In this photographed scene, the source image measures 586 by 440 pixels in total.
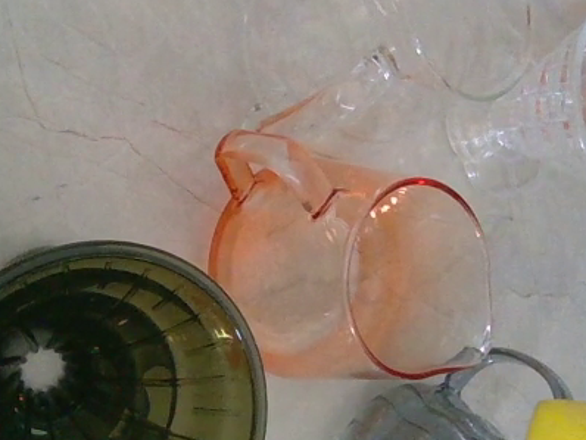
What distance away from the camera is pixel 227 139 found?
21.8cm

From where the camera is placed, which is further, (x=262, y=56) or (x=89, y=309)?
(x=262, y=56)

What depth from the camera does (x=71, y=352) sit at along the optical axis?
0.217 m

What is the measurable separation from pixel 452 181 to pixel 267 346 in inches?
6.67

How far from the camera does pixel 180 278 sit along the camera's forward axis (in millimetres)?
169

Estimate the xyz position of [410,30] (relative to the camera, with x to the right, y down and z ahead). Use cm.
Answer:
(6.7, -11.0, 34.1)

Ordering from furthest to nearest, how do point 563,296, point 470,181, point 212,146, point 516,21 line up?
point 563,296 → point 516,21 → point 470,181 → point 212,146

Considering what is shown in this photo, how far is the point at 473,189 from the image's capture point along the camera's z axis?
0.371 meters

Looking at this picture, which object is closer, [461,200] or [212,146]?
[461,200]

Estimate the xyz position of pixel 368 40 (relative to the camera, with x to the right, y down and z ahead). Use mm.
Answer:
(41, -99, 323)

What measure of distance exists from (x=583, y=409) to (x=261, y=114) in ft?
0.710

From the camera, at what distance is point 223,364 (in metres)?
0.185

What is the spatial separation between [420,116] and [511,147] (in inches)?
2.77

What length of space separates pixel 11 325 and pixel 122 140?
0.088m

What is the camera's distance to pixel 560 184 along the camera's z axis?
424mm

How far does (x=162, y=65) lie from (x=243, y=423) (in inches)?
6.13

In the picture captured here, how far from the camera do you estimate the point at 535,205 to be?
1.335 ft

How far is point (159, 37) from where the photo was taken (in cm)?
25.1

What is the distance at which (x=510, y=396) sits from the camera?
0.389 metres

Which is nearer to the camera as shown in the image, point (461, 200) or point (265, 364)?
point (461, 200)

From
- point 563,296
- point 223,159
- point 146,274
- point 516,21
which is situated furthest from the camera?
point 563,296

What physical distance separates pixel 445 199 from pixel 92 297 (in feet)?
0.448

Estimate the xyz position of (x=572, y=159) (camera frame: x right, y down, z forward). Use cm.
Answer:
(14.0, -3.1, 30.8)
